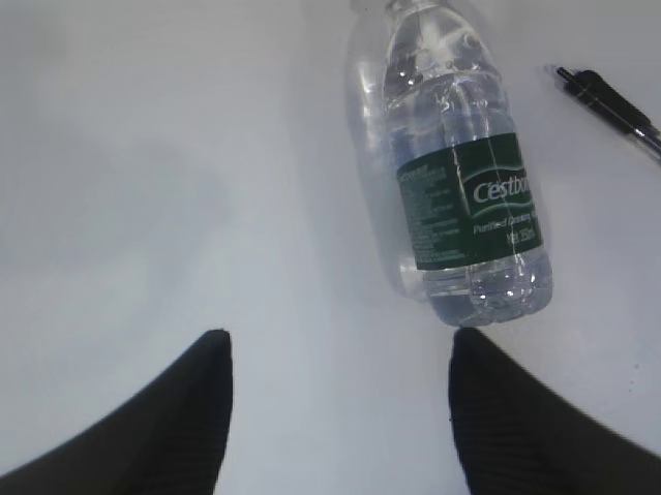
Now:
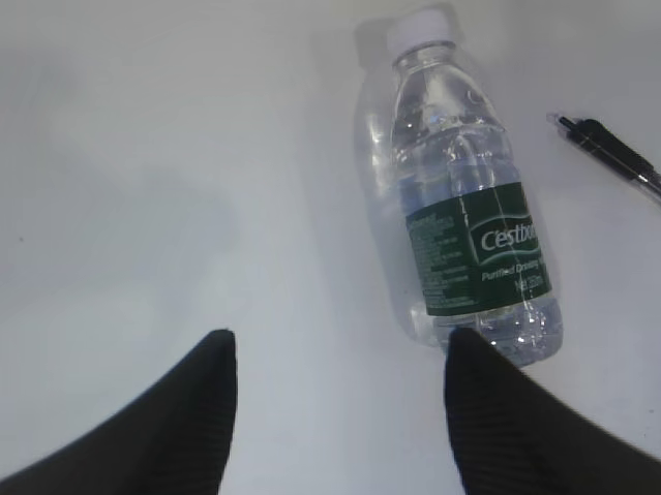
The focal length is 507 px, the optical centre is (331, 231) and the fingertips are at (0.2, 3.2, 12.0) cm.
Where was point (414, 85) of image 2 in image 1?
[407, 30]
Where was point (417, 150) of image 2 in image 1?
[410, 98]
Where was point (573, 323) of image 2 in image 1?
[562, 278]
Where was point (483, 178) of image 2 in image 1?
[477, 128]
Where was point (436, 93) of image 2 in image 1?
[430, 37]
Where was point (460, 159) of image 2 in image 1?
[454, 108]
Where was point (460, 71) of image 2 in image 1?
[456, 15]
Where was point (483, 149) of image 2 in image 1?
[478, 97]
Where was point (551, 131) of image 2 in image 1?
[549, 83]
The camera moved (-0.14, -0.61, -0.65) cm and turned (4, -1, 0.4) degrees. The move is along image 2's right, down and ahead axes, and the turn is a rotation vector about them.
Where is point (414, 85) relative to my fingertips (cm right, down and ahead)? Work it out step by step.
Same point in image 1: (407, 30)
Lens distortion: small
Without the rotation = (407, 30) rotated by (-4, 1, -0.4) degrees = (413, 69)
Parallax in y = 69 − 85 = -16 px
Pixels from centre = 69 − 231 = -162 px
Depth = (focal length × move down − pixels from centre × move ahead) / parallax = (507 × (-0.61) − (-162) × (-0.65)) / (-16) = (-309.27 − 105.3) / (-16) = -414.57 / (-16) = 25.9 cm
Right of the camera = (x − centre x) × depth / focal length = (414 − 331) × 25.9 / 507 = 4.2 cm
Down from the camera = (y − centre y) × depth / focal length = (85 − 231) × 25.9 / 507 = -7.5 cm
From the fingertips = (right, down, depth) − fingertips = (4.2, -7.5, 25.9) − (0.2, 3.2, 12.0) = (4.0, -10.7, 13.9) cm
Between the fingers? no
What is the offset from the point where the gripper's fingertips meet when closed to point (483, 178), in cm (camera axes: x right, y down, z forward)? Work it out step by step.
Same point in image 1: (477, 128)
Lens distortion: small
Without the rotation = (477, 128) rotated by (-4, 1, -0.4) degrees = (484, 163)
Parallax in y = 163 − 178 = -15 px
Pixels from centre = 163 − 231 = -68 px
Depth = (focal length × move down − pixels from centre × move ahead) / parallax = (507 × (-0.61) − (-68) × (-0.65)) / (-15) = (-309.27 − 44.2) / (-15) = -353.47 / (-15) = 23.6 cm
Right of the camera = (x − centre x) × depth / focal length = (483 − 331) × 23.6 / 507 = 7.1 cm
Down from the camera = (y − centre y) × depth / focal length = (178 − 231) × 23.6 / 507 = -2.5 cm
From the fingertips = (right, down, depth) − fingertips = (7.1, -2.5, 23.6) − (0.2, 3.2, 12.0) = (6.9, -5.7, 11.6) cm
Between the fingers? no
